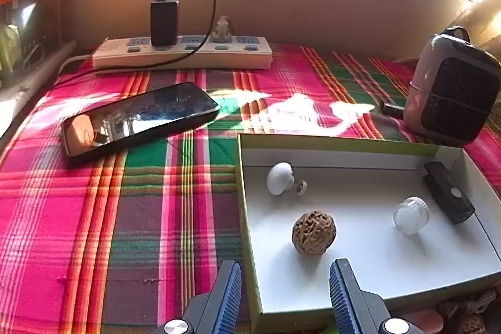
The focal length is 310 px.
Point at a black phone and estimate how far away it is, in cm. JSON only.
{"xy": [175, 109], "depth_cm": 28.7}
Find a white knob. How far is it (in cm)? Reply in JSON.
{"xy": [412, 214], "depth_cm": 22.6}
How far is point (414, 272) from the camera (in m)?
0.214
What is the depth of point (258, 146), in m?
0.247
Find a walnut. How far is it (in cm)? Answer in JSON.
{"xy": [313, 230], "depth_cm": 19.6}
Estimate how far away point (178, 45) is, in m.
0.374
